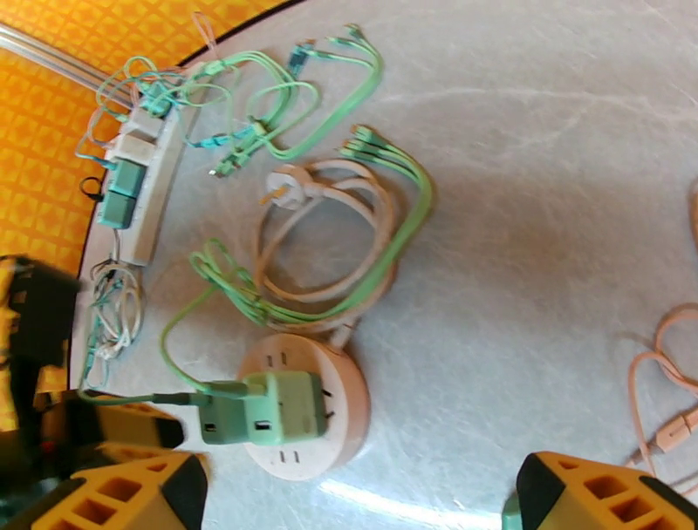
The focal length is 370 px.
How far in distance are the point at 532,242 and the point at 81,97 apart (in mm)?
883

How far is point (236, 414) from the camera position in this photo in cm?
19.8

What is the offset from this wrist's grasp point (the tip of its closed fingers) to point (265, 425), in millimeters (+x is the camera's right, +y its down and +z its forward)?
(-54, 27, 94)

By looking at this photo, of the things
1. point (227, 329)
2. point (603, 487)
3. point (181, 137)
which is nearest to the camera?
point (603, 487)

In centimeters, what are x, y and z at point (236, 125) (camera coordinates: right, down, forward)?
(-14.0, -18.1, 36.9)

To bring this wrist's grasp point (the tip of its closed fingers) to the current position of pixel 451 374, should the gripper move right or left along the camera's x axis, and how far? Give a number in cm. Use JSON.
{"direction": "right", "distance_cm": 5.2}

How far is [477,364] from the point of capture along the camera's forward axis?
207mm

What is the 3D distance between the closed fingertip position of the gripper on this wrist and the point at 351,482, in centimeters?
16.4

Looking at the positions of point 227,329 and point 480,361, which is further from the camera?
point 227,329

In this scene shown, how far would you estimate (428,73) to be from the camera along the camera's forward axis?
261 millimetres

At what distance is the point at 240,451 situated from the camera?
0.279 meters

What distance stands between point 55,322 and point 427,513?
234 millimetres

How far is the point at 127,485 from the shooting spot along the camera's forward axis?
6.6cm

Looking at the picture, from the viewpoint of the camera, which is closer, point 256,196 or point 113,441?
point 113,441

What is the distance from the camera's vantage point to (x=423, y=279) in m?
0.233

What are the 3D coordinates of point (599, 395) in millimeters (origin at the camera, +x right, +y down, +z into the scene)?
(136, 62, 168)

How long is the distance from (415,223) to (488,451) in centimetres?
15.2

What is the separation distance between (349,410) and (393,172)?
0.546ft

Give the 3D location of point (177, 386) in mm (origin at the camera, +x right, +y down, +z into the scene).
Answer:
(-190, 104, 334)

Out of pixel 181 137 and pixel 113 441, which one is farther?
pixel 181 137

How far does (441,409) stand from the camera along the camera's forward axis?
21.2 centimetres

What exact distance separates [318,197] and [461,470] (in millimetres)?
220

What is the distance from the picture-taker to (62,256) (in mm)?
557

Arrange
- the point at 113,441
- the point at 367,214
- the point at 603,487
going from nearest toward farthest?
the point at 603,487 → the point at 113,441 → the point at 367,214

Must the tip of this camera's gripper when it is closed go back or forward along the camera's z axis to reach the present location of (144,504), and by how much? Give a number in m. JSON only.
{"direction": "back", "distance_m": 0.032}

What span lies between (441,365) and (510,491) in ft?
0.303

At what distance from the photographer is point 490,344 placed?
0.205 metres
